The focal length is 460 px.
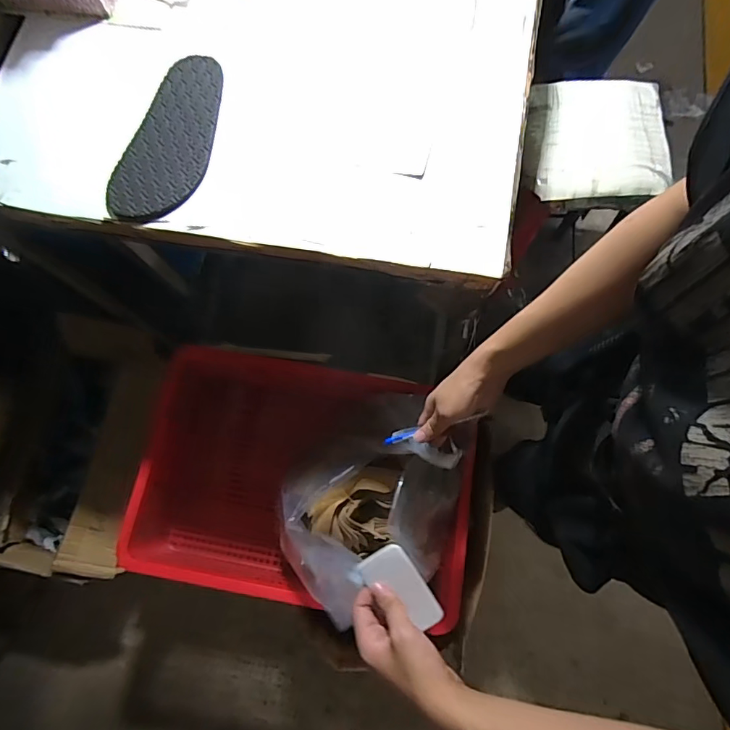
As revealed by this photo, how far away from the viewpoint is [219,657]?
123.8 centimetres

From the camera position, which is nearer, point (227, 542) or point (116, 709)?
point (227, 542)

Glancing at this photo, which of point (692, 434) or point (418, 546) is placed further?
point (418, 546)

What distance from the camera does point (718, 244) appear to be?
25.8 cm

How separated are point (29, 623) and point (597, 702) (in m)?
1.502

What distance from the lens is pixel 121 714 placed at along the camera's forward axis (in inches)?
46.93

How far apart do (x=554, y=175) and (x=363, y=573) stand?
2.654 feet

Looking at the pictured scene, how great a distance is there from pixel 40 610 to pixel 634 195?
5.740ft

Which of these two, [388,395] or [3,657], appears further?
[3,657]

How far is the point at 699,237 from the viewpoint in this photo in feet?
0.884

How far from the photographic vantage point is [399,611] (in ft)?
1.488

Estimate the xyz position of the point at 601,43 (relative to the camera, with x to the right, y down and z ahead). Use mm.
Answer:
(544, -739, 1063)

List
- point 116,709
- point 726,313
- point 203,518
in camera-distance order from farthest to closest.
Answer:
point 116,709 → point 203,518 → point 726,313

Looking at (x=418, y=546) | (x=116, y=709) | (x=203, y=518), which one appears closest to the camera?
(x=418, y=546)

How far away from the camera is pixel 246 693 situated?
1204 millimetres

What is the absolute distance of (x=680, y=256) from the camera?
0.940 ft

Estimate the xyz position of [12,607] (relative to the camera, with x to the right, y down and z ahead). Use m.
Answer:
(-0.937, 0.646, 1.228)

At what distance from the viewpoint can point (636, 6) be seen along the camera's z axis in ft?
3.271

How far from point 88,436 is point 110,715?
2.418ft

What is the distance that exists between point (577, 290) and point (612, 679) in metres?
1.220

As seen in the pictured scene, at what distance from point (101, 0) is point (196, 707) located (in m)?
1.516

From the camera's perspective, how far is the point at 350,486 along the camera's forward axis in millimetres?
788

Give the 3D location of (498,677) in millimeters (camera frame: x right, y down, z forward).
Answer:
(340, 794, 1174)
